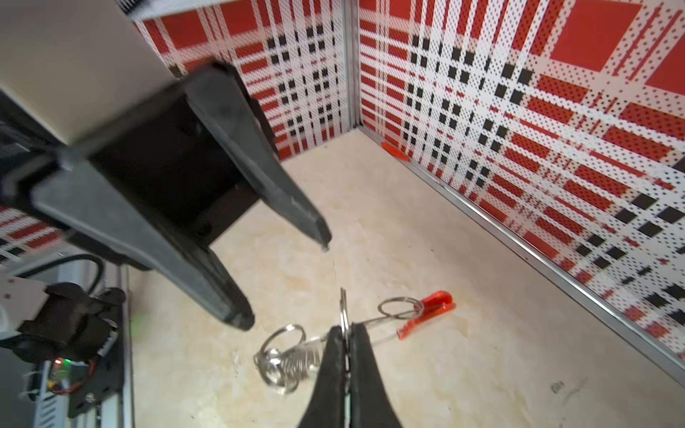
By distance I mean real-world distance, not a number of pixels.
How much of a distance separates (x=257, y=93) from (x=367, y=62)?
0.33 m

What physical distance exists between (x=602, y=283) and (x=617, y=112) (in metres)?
0.30

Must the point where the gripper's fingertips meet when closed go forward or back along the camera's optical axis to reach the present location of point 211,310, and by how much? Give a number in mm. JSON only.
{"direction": "back", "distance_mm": 21}

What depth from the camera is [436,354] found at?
39.6cm

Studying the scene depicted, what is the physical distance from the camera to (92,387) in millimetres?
388

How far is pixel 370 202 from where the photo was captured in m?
0.61

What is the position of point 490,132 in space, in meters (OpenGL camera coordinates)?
(0.302, 0.152, -0.505)

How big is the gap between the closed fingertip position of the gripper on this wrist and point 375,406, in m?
0.04

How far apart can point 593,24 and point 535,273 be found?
0.38 m

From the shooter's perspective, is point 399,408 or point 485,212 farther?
point 485,212

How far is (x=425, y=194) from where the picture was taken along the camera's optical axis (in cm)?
61.6

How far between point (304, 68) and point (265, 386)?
705mm

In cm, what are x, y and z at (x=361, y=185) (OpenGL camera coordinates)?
(4.0, 6.1, -65.1)

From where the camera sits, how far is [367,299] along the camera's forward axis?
45.9 cm

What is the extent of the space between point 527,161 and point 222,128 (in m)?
0.55

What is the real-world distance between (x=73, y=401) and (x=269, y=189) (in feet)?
1.88

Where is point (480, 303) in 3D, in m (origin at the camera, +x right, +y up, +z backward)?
(0.246, -0.162, -0.441)

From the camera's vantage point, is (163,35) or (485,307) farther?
(163,35)

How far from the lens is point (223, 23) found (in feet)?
1.72

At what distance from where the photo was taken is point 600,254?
437mm

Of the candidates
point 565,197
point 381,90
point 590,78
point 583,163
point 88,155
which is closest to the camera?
point 88,155

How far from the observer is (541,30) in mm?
362

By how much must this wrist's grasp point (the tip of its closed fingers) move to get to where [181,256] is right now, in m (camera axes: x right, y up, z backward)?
(-0.052, 0.036, 0.017)

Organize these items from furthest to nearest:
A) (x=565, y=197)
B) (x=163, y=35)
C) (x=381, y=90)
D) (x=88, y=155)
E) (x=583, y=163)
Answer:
(x=381, y=90) > (x=163, y=35) > (x=565, y=197) > (x=583, y=163) > (x=88, y=155)

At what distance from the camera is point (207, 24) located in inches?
20.16

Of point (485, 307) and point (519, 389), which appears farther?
point (485, 307)

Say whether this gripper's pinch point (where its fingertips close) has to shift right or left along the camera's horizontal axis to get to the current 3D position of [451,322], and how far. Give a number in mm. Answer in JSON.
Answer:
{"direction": "right", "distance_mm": 186}
